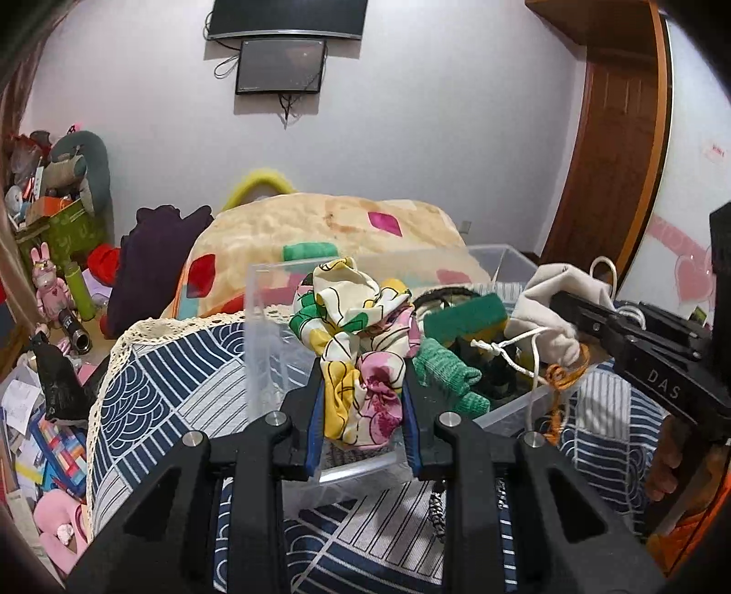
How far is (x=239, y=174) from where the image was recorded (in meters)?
1.22

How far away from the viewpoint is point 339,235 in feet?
1.95

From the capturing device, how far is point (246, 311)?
155 millimetres

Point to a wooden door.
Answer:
(608, 159)

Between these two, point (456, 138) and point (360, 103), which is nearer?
point (360, 103)

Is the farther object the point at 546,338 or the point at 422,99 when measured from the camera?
the point at 422,99

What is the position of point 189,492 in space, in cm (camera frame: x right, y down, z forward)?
(-4.1, 4.6, 4.3)

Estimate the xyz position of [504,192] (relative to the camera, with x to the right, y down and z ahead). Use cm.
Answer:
(97.3, -72.4, 170.9)

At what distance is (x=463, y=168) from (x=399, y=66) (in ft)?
2.41

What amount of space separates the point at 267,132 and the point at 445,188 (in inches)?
42.25

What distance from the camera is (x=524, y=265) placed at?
9.85 inches

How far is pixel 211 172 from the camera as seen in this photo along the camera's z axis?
1.16 metres

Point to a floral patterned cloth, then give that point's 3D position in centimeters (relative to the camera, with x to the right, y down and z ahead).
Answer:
(356, 338), at (-0.4, 1.8, 11.7)

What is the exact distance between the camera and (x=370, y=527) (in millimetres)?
121

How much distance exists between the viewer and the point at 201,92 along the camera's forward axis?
894 millimetres

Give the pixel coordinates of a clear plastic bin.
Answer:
(274,320)

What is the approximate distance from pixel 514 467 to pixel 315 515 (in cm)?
12.4

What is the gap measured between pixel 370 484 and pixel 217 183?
4.845ft

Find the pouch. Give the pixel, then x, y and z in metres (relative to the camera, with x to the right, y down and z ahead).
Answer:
(543, 300), at (0.110, 0.003, 0.149)

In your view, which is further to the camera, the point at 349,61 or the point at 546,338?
the point at 349,61

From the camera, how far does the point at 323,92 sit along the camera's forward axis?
108.7 cm

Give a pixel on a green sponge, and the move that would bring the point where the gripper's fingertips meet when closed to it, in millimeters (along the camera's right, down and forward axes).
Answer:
[465,316], offset (72, -20, 63)
